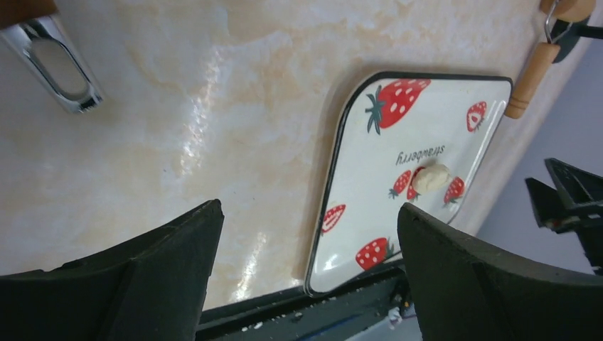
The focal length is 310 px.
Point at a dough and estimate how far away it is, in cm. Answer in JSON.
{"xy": [432, 177], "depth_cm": 39.6}
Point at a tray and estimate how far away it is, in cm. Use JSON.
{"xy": [419, 121], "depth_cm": 35.3}
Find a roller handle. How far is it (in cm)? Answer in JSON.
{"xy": [547, 50], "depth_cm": 44.6}
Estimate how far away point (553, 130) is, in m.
0.724
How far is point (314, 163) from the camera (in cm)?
27.9
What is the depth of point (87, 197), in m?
0.172
